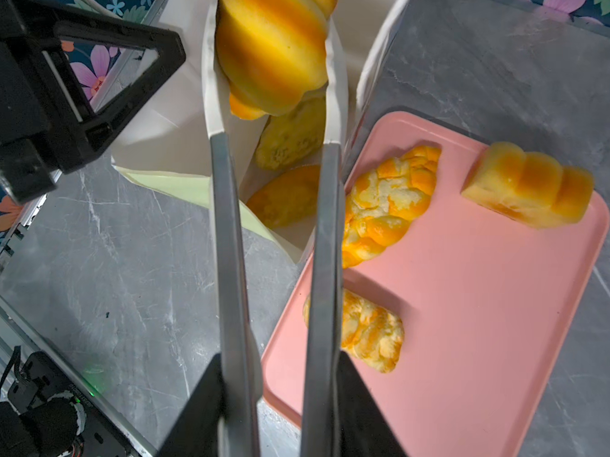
If the camera had to face away from the square loaf at (x=529, y=189), which way would it rotate, right or left?
a: left
b: right
Answer:
a: left
Would `dist(the square loaf at (x=529, y=189)) > dist(the croissant at (x=275, y=25))` evaluate to true, with dist measured from the camera?
a: yes
b: no
Answer:
a: yes
If this photo were rotated 180 degrees, which side of the square loaf at (x=529, y=189) would the croissant at (x=275, y=25) be on: right or left?
a: right
b: left
Answer:
a: right
